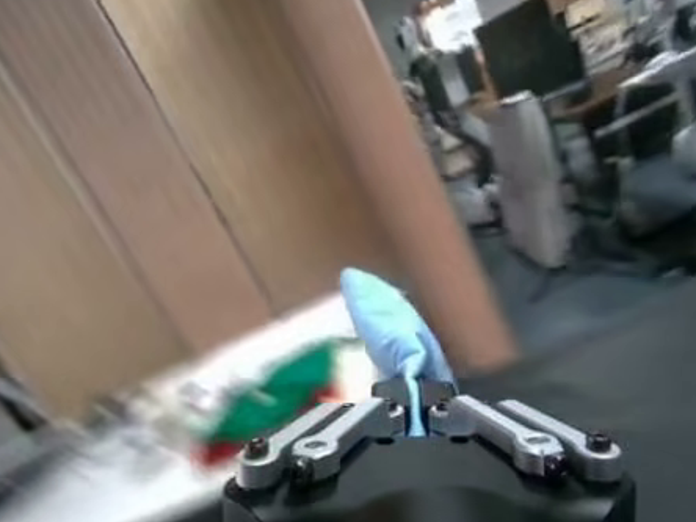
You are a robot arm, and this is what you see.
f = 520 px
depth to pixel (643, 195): 294.6 cm.
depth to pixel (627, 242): 245.1 cm.
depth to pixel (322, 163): 184.9 cm.
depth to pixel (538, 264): 278.8 cm.
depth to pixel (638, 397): 45.1 cm.
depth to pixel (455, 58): 292.4 cm.
